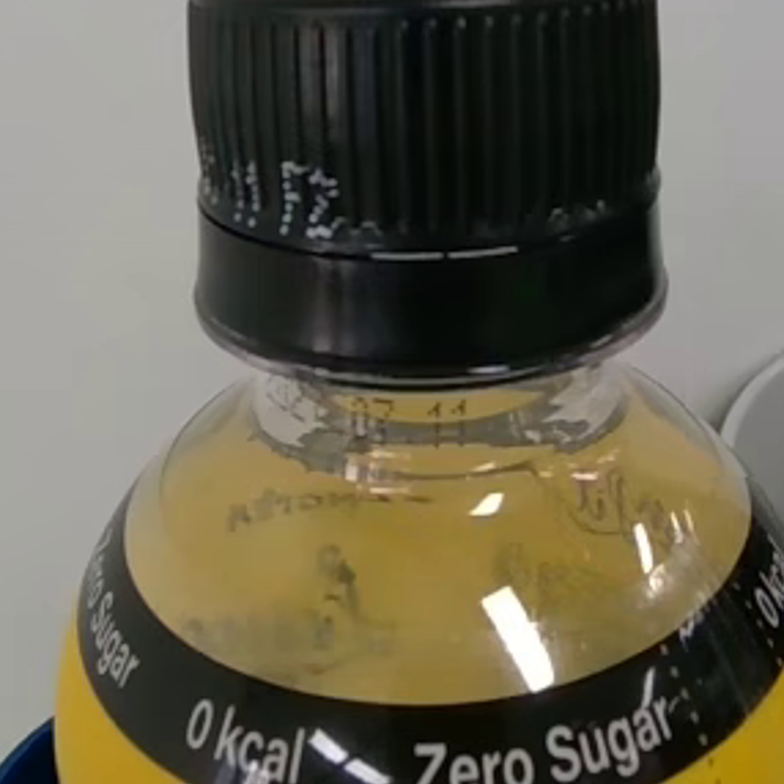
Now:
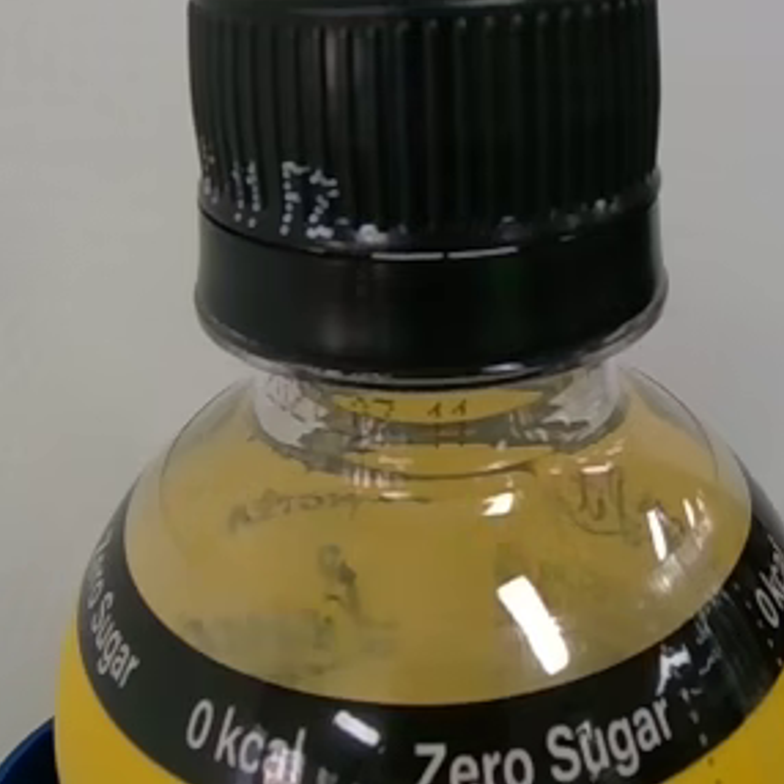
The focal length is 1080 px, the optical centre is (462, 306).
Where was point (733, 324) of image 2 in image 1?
out of view
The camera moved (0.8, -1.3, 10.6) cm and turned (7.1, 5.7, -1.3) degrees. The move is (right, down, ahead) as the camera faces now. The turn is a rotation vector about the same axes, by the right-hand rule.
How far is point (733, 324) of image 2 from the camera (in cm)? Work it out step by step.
In image 1: out of view, so can't triangulate
Estimated depth ≈ 34.0 cm
